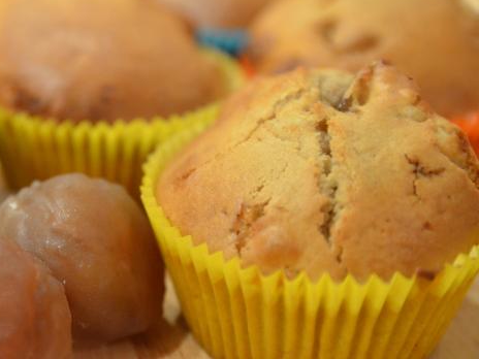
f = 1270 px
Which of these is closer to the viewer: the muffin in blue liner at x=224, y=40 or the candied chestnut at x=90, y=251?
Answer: Going with the candied chestnut.
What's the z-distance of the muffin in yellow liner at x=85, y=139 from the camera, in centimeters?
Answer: That's 30.7 centimeters.
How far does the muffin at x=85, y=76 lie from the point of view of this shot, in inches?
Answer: The muffin at x=85, y=76 sits about 12.2 inches away.
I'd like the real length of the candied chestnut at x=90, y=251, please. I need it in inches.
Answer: close to 1.4 inches
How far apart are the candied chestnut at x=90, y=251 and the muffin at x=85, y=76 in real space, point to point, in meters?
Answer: Looks like 0.068 meters.
